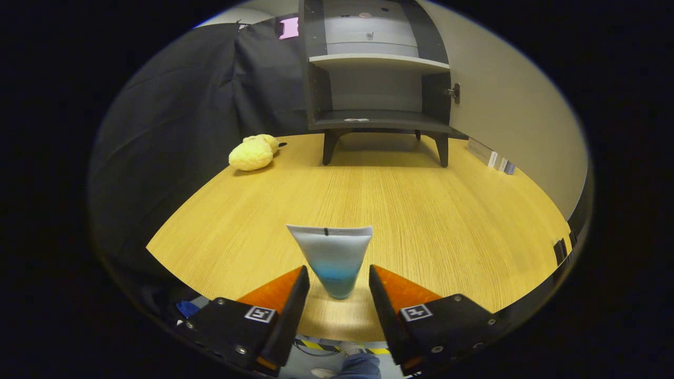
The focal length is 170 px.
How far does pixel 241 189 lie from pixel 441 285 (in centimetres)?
43.1

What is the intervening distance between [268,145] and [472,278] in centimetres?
53.3

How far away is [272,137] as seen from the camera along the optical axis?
0.471m

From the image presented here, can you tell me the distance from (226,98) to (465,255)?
118.4cm

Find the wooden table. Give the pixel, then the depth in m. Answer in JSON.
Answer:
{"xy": [421, 210], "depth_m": 0.263}

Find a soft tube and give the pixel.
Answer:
[333, 252]

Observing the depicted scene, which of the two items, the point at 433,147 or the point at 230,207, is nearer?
the point at 230,207

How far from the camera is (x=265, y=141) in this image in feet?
1.379

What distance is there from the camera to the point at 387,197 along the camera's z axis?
0.977 ft

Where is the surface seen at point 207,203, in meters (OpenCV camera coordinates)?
(-0.319, 0.021, 0.320)

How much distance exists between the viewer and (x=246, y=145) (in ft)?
1.280

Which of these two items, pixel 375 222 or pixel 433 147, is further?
pixel 433 147

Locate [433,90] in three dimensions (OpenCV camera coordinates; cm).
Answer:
(26.4, -35.0, 35.3)

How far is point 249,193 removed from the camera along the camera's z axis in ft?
1.118

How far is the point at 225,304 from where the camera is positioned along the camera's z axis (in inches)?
2.44

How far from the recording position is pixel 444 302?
6.5 cm

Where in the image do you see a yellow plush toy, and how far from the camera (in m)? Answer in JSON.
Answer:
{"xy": [253, 152], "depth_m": 0.386}

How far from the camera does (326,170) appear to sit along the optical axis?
0.399 metres

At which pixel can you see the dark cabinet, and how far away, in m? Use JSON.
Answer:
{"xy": [376, 79], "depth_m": 0.439}

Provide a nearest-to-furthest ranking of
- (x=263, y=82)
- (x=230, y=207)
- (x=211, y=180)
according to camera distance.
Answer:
(x=230, y=207) < (x=211, y=180) < (x=263, y=82)

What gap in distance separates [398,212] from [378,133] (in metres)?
0.512
